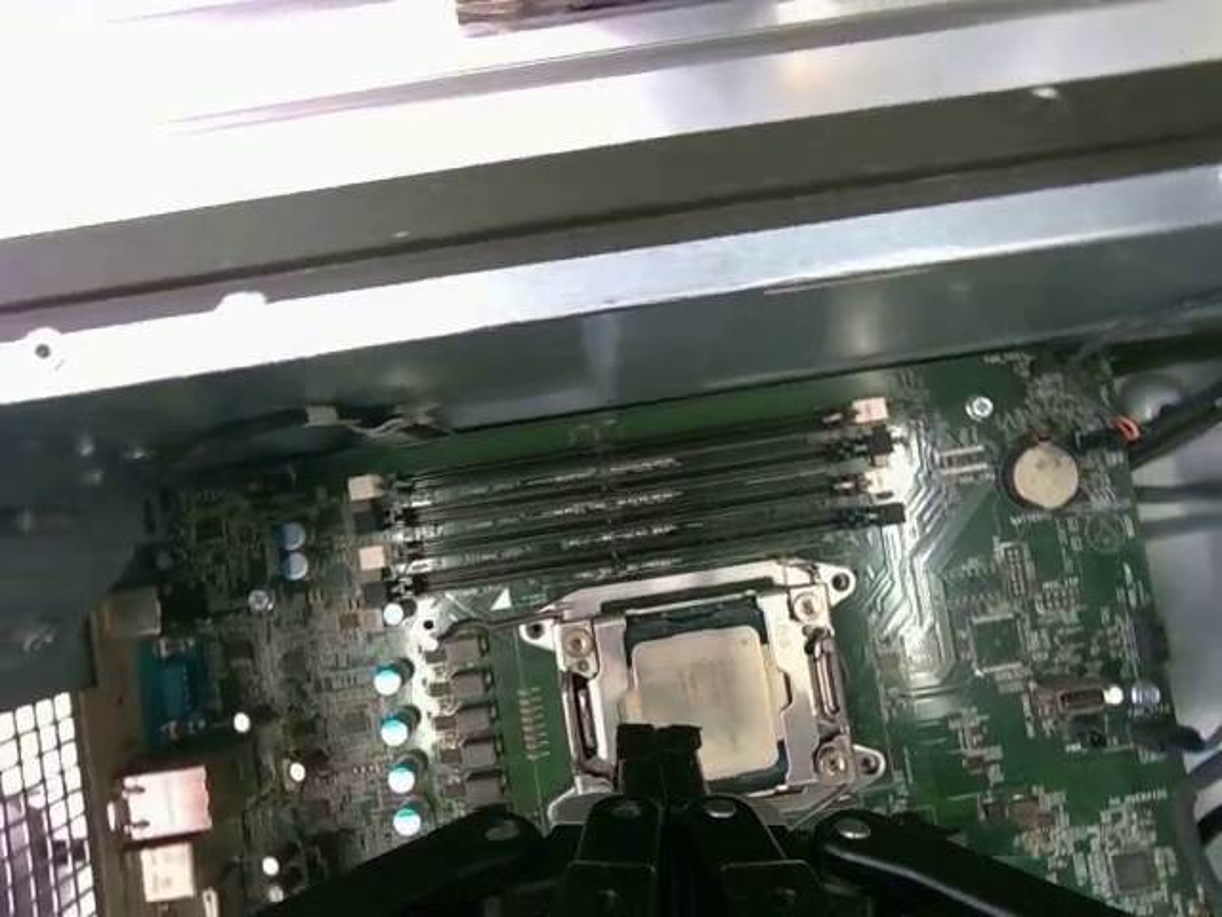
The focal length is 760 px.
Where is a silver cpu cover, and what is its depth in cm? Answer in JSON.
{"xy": [749, 673], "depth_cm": 22.2}
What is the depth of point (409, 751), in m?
0.23
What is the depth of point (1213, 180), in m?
0.09
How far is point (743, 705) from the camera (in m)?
0.22
